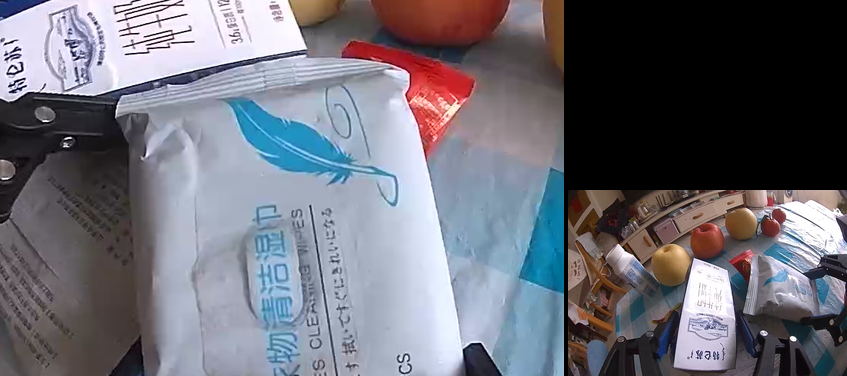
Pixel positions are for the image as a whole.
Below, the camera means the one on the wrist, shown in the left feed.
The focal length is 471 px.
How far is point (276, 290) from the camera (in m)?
0.107
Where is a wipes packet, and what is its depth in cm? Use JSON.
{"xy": [293, 283], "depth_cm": 10.7}
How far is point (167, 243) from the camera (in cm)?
11.2
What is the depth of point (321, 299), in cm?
10.6
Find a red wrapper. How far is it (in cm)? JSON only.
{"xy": [436, 90], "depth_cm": 16.4}
